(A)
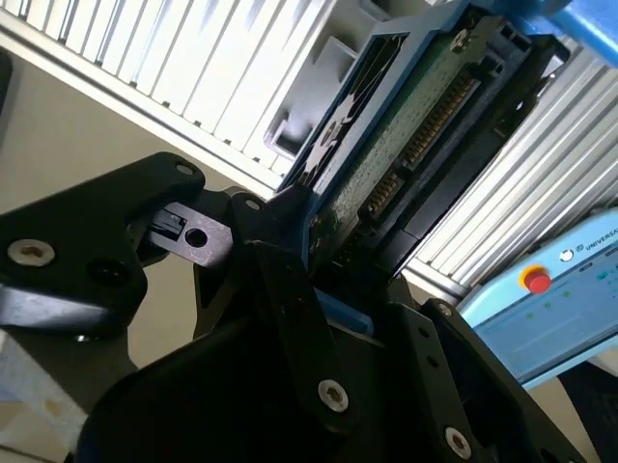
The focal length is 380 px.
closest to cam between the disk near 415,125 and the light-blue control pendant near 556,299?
The disk
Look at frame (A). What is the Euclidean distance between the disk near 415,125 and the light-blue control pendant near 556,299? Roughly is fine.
53 cm
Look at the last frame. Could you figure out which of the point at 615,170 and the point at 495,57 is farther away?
The point at 615,170
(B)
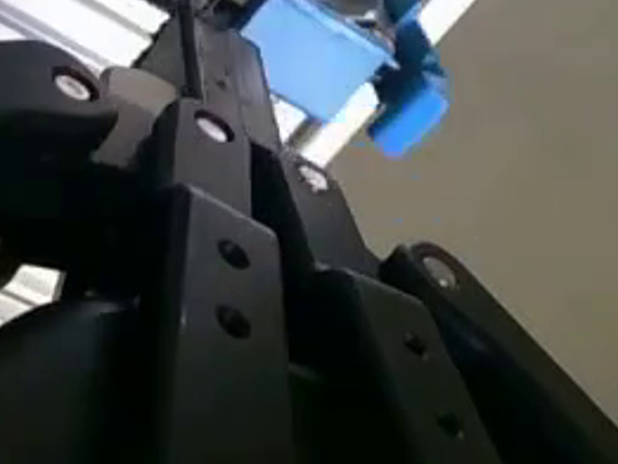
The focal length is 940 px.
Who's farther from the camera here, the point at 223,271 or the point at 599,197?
The point at 599,197
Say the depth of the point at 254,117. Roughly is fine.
14 cm
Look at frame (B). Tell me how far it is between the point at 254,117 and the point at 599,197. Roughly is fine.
149 cm
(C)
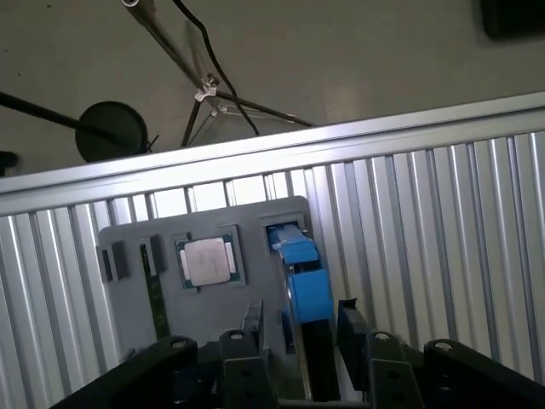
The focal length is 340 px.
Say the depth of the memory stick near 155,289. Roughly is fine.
32 cm
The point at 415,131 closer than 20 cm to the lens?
No
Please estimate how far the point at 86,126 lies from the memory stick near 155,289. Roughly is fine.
86 cm
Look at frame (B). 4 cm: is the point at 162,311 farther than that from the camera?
Yes
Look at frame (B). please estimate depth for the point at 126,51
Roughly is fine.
35 cm
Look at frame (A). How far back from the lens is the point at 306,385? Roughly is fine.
7 cm
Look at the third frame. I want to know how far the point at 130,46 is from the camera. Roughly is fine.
113 cm
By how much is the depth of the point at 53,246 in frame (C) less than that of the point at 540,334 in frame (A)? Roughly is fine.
22 cm
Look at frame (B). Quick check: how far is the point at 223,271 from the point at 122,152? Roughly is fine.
3 cm
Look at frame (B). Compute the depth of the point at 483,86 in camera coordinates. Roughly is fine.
137 cm
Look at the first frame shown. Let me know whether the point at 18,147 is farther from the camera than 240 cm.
No
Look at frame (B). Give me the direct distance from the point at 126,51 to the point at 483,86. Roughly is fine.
107 cm
